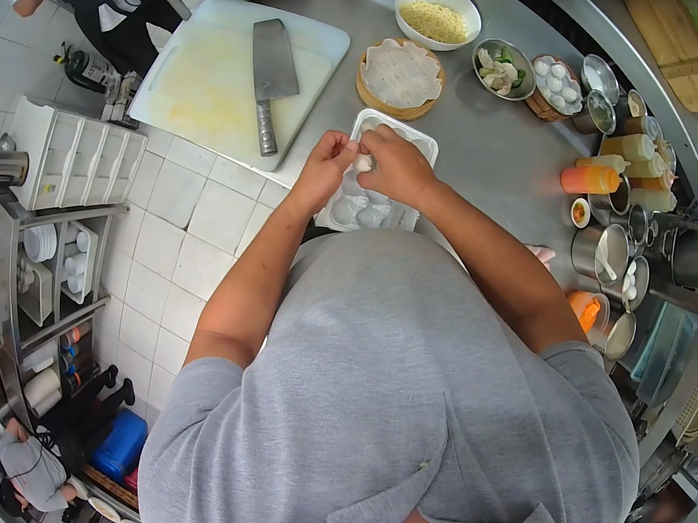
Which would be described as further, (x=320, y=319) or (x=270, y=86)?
(x=270, y=86)

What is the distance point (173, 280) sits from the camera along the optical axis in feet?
4.83

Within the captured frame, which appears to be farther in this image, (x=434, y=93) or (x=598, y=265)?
(x=598, y=265)

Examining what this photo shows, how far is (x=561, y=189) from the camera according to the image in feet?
2.02

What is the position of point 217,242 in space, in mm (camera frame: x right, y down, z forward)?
(-672, -99, 1434)

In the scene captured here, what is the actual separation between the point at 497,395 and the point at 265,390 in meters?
0.18

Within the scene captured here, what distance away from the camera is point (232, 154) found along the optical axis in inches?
20.07

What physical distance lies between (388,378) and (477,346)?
0.279ft

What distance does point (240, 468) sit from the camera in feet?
0.50

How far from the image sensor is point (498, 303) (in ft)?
1.24

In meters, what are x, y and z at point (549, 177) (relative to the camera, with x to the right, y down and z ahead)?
(0.500, -0.212, 0.607)

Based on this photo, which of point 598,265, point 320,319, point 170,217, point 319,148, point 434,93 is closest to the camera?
point 320,319

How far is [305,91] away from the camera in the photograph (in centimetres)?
49.9

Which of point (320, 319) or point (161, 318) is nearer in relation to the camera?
point (320, 319)

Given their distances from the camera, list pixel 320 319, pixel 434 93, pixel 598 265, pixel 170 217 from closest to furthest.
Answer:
pixel 320 319
pixel 434 93
pixel 598 265
pixel 170 217

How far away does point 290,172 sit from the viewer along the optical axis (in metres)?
0.57

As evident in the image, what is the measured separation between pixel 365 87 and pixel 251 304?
424 millimetres

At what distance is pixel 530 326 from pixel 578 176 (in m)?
0.54

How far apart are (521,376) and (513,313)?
0.18 meters

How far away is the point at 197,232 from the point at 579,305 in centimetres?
163.4

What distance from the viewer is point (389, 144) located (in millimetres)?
435

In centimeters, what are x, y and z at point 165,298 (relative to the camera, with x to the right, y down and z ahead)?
(-105.5, 21.2, 148.6)

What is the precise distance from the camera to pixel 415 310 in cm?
28.0
